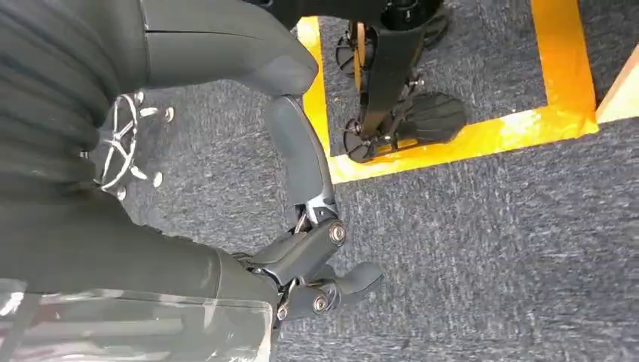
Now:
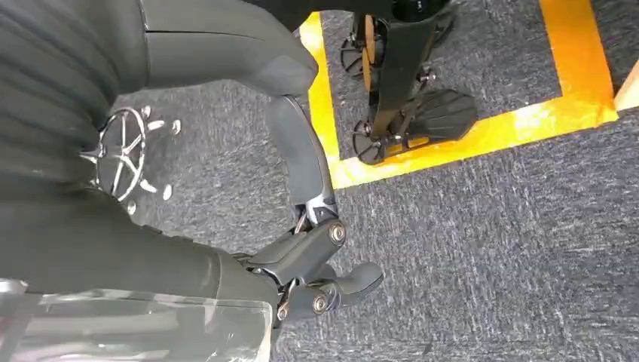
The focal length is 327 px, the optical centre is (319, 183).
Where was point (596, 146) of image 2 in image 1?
[576, 156]
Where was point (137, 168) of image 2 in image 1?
[128, 154]
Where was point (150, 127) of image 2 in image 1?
[142, 113]
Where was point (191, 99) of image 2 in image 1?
[185, 88]
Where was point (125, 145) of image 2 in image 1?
[116, 130]
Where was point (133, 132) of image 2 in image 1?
[125, 117]
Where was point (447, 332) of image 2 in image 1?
[425, 329]
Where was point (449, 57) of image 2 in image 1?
[442, 61]
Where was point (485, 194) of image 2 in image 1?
[469, 198]
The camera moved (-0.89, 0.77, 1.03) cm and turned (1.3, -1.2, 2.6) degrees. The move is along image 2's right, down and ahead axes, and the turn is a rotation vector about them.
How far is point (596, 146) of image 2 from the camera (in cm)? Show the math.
Match in image 1: (576, 156)
Lens distortion: small
With the camera's turn undone = (576, 156) rotated by (-1.3, 1.2, -2.6) degrees = (585, 151)
Parallax in x = 585 - 596 = -11 px
Pixels from centre = 585 - 319 = 266 px
Depth = (focal length * move right - pixels from centre * move ahead) / parallax = (327 * (-0.89) - 266 * 1.03) / (-11) = (-291.03 - 273.98) / (-11) = -565.01 / (-11) = 51.4 cm
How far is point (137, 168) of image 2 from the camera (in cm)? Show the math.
Match in image 1: (128, 154)
Lens distortion: small
With the camera's turn undone = (128, 154) rotated by (-1.3, 1.2, -2.6) degrees = (136, 170)
Parallax in y = 170 - 168 = 2 px, too small to triangulate
Depth ~ 115.3 cm
